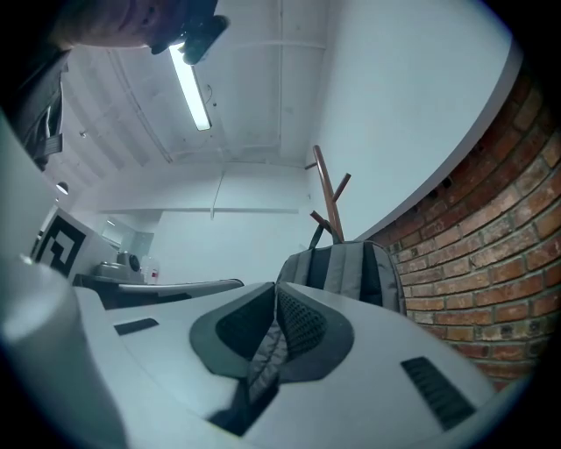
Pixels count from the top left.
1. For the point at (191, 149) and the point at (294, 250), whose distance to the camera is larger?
The point at (191, 149)
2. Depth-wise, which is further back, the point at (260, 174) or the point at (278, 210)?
The point at (260, 174)
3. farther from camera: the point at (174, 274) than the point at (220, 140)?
No
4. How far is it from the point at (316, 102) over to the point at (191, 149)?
241 cm
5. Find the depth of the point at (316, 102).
130 cm
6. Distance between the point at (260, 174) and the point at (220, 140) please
100 cm
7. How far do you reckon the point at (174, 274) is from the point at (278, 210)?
167 cm
